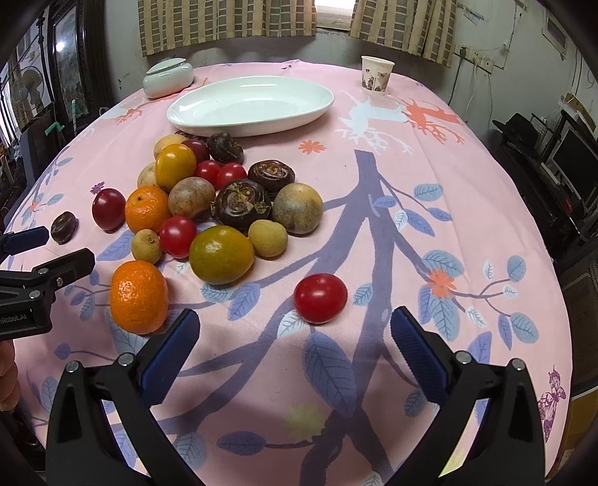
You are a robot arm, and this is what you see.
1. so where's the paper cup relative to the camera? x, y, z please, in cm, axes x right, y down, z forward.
(16.6, -35.6, 35.0)
